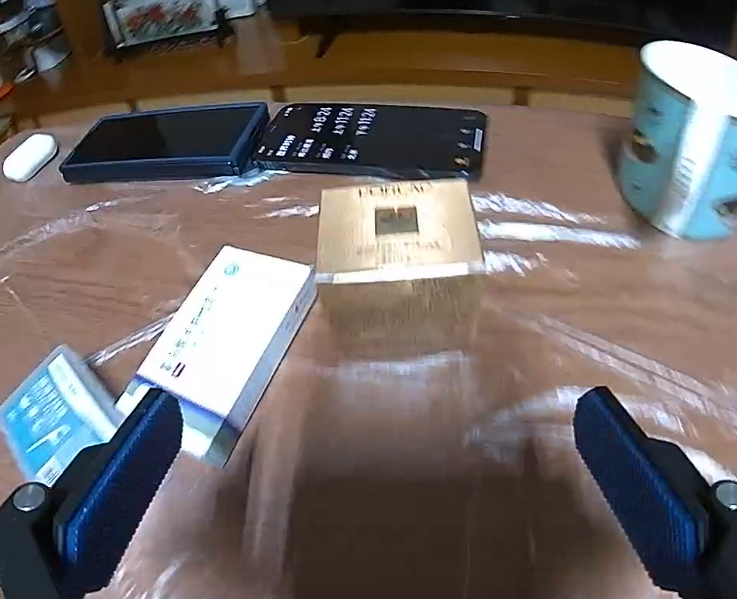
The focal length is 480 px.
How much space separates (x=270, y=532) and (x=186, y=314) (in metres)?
0.100

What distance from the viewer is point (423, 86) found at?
3.296 ft

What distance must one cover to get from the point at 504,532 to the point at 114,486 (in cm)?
13.0

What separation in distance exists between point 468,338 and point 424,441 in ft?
0.151

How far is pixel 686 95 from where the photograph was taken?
16.8 centimetres

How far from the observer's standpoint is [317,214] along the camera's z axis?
258mm

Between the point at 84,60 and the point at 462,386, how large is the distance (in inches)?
72.32

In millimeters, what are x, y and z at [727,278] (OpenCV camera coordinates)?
(187, -7, 200)

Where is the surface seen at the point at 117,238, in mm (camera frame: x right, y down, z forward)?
(-154, -35, 267)

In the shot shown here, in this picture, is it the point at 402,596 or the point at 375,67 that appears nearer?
the point at 402,596

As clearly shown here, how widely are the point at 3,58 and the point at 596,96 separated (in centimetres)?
215.0

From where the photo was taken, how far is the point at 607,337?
0.193 meters

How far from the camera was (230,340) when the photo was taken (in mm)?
193

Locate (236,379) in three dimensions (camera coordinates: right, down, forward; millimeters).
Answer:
(-51, 32, 182)

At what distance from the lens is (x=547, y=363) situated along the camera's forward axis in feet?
0.623

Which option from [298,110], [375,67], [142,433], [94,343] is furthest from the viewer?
[375,67]

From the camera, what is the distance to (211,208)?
0.271m

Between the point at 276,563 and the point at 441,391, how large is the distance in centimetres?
9.3

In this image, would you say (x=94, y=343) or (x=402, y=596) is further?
(x=94, y=343)

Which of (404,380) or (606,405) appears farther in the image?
(404,380)

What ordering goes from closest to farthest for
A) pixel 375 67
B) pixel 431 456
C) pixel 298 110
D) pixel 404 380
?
pixel 431 456 → pixel 404 380 → pixel 298 110 → pixel 375 67

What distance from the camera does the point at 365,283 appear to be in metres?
0.158

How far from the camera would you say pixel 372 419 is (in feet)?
0.607
